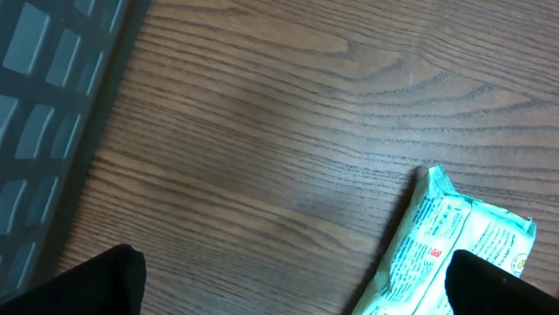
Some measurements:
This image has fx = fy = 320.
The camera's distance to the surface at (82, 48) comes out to 6.3 in.
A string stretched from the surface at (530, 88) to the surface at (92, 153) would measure 11.8 in.
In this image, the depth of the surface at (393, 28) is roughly 8.4 in.
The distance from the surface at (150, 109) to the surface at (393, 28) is 7.0 in.
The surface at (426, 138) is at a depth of 8.3 in.
